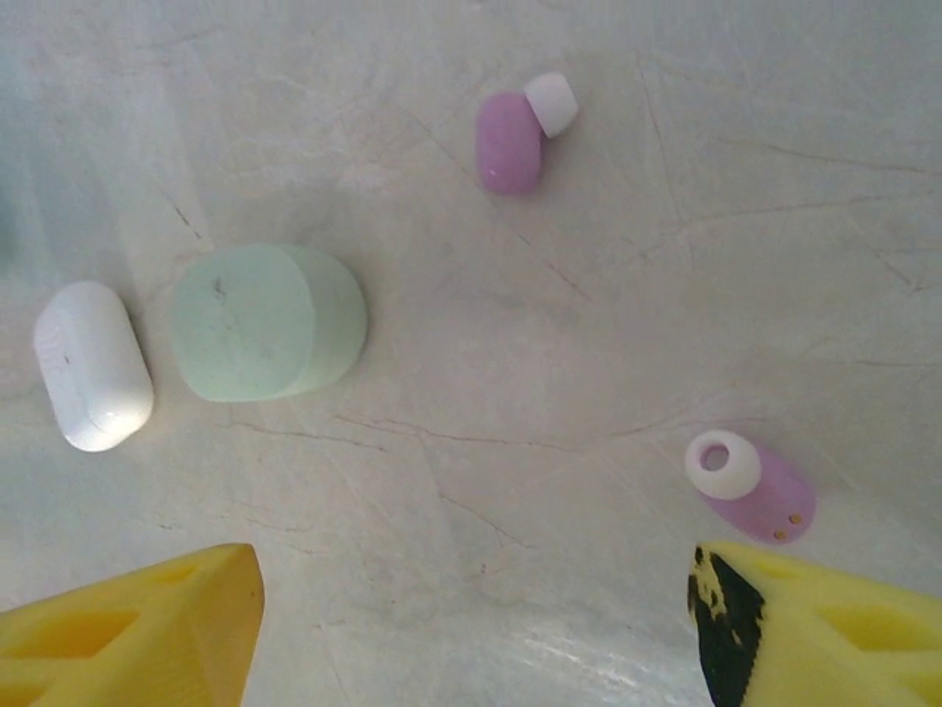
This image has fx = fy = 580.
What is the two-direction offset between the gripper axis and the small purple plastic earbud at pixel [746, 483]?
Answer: 5.4 centimetres to the right, 0.0 centimetres up
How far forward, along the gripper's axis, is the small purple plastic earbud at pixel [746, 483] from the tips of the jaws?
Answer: 2.2 centimetres
